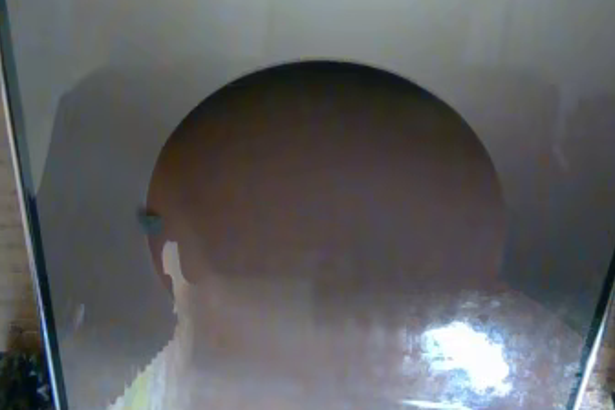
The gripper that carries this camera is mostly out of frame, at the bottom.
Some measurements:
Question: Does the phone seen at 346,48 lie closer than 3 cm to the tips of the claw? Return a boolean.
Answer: false

